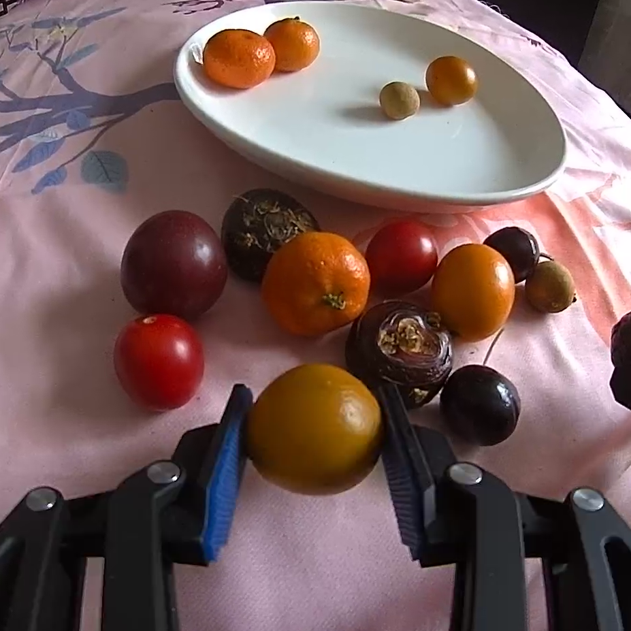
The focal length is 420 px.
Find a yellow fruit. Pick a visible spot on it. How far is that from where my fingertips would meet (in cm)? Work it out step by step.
Where the fingertips would meet: at (311, 396), depth ≈ 13.1 cm
Yellow fruit: at (314, 425), depth ≈ 9.6 cm
Forward = object depth − fingertip depth = 9.6 − 13.1 = -3.5 cm
Right of the fingertips ≈ 0.1 cm
Down from the fingertips ≈ -0.2 cm
Straight-line distance = √(forward² + right² + down²) = √((-3.5)² + 0.1² + (-0.2)²) = 3.5 cm
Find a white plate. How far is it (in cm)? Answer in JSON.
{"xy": [314, 127], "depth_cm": 23.1}
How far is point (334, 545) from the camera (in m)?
0.116
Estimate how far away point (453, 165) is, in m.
0.228
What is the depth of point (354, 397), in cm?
10.3
